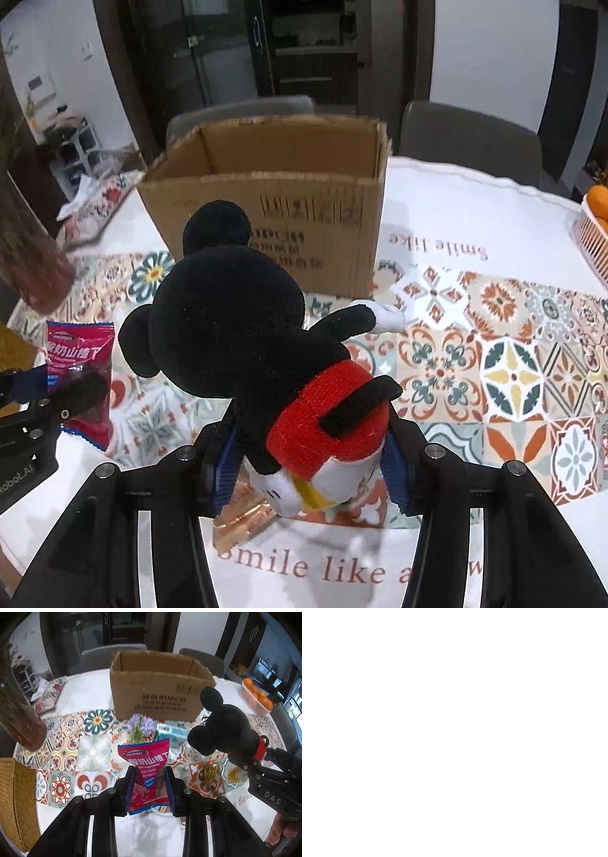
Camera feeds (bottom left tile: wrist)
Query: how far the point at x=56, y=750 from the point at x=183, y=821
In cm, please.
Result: Roughly 37.5 cm in a straight line.
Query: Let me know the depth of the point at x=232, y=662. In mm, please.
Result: I'd estimate 1661 mm.
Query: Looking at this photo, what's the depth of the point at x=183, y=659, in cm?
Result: Estimated at 27.9 cm.
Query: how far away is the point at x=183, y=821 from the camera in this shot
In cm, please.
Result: About 20.2 cm from the camera.
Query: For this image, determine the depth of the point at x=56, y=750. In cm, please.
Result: I'd say 25.1 cm.
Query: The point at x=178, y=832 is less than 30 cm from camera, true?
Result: Yes
